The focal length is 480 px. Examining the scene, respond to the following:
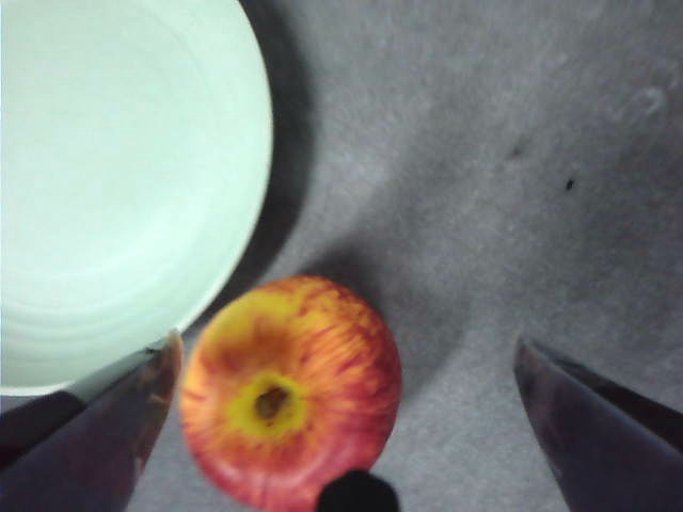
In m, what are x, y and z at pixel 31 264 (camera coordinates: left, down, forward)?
(0.137, 0.004, 0.207)

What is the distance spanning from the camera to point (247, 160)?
0.626ft

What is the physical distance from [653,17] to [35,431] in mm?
241

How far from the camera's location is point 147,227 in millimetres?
204

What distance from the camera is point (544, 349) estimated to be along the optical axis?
12.4cm

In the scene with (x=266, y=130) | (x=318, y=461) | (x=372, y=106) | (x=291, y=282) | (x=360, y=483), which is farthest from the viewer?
(x=372, y=106)

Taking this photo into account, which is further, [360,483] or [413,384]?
[413,384]

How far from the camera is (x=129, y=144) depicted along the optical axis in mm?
206

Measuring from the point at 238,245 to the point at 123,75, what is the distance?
0.09 m

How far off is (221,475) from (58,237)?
0.13m

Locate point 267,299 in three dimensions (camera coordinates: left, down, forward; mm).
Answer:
(25, 14, 148)

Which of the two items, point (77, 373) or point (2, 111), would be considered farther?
point (2, 111)

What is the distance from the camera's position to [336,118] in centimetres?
20.2

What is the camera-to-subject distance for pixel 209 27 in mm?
191

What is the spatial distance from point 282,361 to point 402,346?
7.4 cm

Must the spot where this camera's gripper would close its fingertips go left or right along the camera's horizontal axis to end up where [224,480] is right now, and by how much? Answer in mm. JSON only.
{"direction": "left", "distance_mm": 36}

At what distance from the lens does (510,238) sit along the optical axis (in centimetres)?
19.5

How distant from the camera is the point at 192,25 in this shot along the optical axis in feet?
0.64

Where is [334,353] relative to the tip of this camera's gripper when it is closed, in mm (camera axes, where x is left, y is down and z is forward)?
(4, 3, 4)

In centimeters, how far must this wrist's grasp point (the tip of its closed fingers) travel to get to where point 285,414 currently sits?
2.9

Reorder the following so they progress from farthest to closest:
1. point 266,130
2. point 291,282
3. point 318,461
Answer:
point 266,130 > point 291,282 > point 318,461

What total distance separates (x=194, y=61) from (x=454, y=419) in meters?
0.18

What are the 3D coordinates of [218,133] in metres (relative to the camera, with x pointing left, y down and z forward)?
(0.055, -0.051, 0.201)

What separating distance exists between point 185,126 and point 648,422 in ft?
0.62

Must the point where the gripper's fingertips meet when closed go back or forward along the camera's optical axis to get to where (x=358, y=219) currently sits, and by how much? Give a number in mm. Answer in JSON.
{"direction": "forward", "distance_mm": 67}

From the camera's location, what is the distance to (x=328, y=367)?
13.7 cm

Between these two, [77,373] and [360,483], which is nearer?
[360,483]
